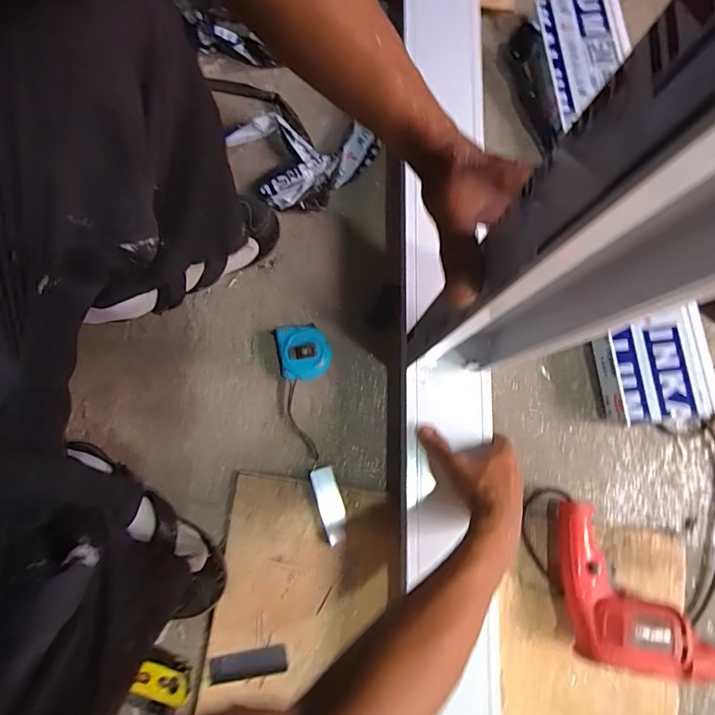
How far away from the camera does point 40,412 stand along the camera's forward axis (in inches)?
16.20

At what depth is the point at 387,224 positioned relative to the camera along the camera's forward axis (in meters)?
0.682

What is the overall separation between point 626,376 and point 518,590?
0.986ft

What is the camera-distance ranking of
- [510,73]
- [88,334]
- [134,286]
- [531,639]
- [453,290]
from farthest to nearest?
[510,73] → [88,334] → [531,639] → [134,286] → [453,290]

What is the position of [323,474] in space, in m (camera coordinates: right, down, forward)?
(-0.044, 0.151, 0.604)

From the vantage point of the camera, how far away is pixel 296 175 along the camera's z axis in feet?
2.097

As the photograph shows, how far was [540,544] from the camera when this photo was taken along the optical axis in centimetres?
59.1

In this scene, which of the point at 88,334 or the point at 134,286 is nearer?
the point at 134,286

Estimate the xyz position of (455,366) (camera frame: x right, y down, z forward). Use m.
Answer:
(0.118, 0.011, 0.562)

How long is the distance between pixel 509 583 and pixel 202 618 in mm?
385

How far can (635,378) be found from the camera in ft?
1.905

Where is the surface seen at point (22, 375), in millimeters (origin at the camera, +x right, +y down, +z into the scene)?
(-259, 14, 362)

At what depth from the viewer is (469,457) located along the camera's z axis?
50.1cm

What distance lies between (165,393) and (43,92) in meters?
0.423

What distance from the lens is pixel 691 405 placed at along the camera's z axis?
0.578m

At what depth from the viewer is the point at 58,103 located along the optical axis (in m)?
0.261

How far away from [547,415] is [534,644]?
0.281 m

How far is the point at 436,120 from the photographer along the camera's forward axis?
0.313 meters

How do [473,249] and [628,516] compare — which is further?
[628,516]

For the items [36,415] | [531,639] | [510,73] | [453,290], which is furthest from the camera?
[510,73]

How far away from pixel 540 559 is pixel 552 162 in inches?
21.22

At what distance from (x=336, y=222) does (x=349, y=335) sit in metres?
0.164

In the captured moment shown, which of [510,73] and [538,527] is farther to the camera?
[510,73]
